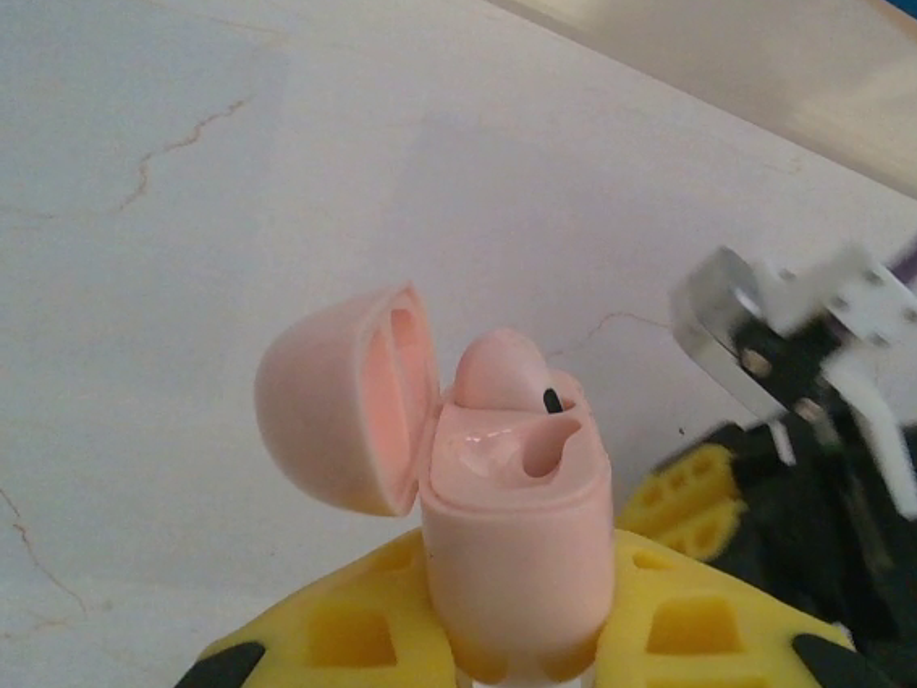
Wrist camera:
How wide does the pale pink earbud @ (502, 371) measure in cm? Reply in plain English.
The span of the pale pink earbud @ (502, 371) from edge to edge is 1.2 cm.

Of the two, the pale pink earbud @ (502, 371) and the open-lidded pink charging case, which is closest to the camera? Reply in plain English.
The nearer to the camera, of the pale pink earbud @ (502, 371) and the open-lidded pink charging case, is the open-lidded pink charging case.

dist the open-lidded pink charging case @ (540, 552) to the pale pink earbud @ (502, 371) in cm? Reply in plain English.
The 3D distance between the open-lidded pink charging case @ (540, 552) and the pale pink earbud @ (502, 371) comes to 2.8 cm.

